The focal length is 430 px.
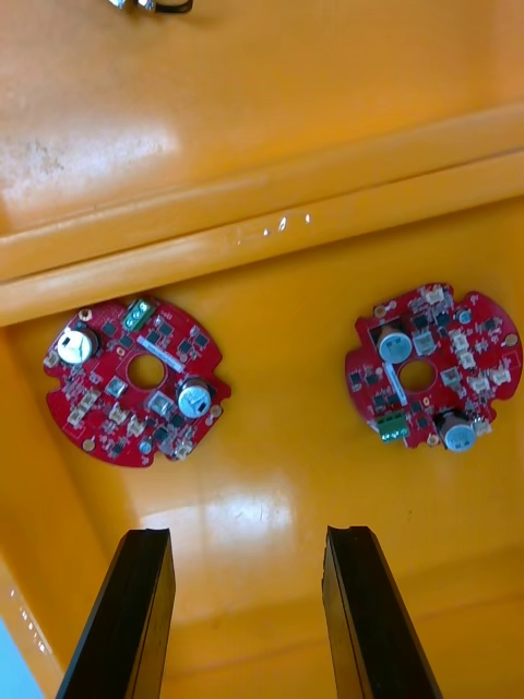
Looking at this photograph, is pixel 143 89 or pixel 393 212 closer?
pixel 393 212

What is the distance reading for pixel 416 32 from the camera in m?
0.192

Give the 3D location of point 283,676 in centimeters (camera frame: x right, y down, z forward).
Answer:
(2.1, 22.5, 28.3)

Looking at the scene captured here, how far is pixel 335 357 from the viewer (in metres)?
0.234

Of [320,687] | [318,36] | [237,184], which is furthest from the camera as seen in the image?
[320,687]

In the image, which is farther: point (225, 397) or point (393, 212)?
point (225, 397)

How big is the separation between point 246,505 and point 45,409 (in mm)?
129

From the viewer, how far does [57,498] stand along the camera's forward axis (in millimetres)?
235

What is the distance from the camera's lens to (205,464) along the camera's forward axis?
250mm

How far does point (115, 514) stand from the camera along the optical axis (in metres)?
0.258

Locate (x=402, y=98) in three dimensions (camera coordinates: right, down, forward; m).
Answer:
(0.071, -0.113, 0.199)

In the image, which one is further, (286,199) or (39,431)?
(39,431)

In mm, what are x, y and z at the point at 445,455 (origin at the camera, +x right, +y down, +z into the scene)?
(116, 70, 254)

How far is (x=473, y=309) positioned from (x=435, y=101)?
102mm

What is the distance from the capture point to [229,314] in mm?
225

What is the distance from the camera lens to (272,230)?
0.151 metres

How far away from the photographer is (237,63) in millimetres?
193

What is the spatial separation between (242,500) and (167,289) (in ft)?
0.438

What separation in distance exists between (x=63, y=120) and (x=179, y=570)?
26.3cm

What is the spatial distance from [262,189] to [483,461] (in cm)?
21.4

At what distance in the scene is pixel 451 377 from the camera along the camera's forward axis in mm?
227

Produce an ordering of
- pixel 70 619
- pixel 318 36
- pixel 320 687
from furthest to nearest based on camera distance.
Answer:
pixel 320 687, pixel 70 619, pixel 318 36

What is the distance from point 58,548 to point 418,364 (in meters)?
0.215
